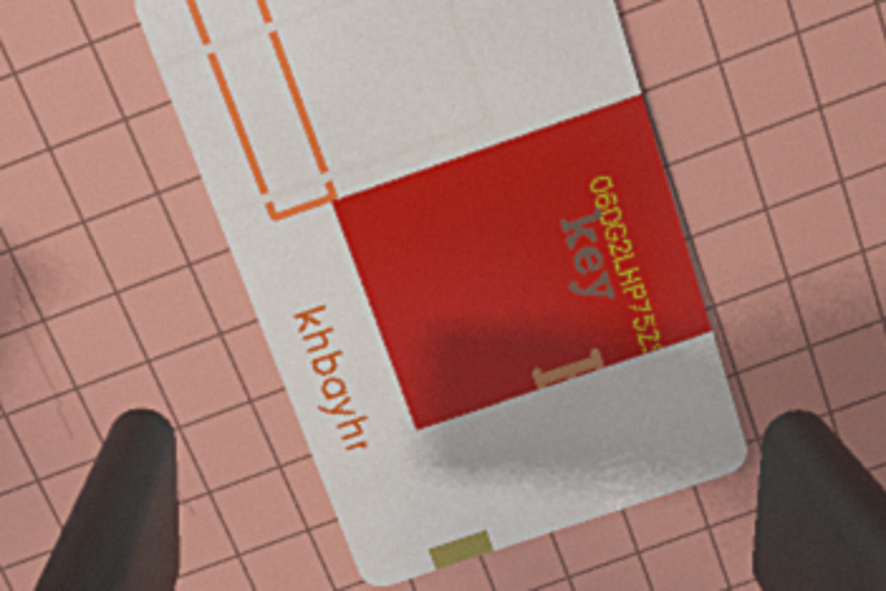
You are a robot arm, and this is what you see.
Calculate the tool-frame translation, excluding approach, that aligns the gripper with the spot at (142, 51). Round it. Answer in a sentence. Lining up the fingers on the spot at (142, 51) means moving them 4 cm left and 4 cm up.
is it lined up with the card within 5 cm or not yes
Gripper aimed at the spot at (377, 455), within 2.6 cm? yes
